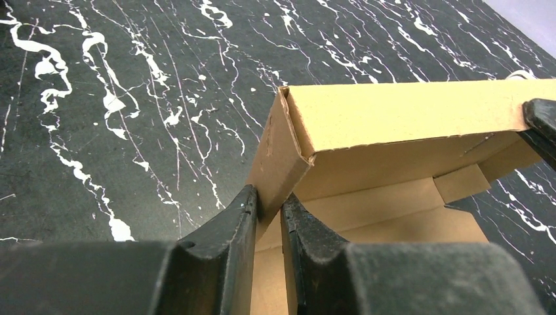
**Question:** For alignment with the box at pixel (429,132), would you move the gripper left or right?
**Answer:** To bring the tool in line with the box at pixel (429,132), nudge it right.

